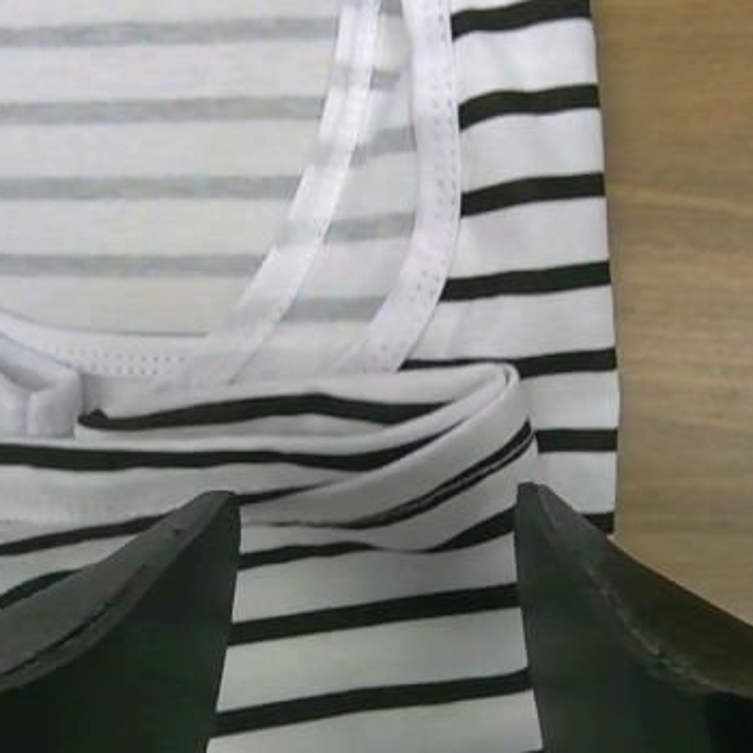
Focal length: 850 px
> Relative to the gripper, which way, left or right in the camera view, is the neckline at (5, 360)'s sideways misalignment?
left
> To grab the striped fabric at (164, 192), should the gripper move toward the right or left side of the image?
left
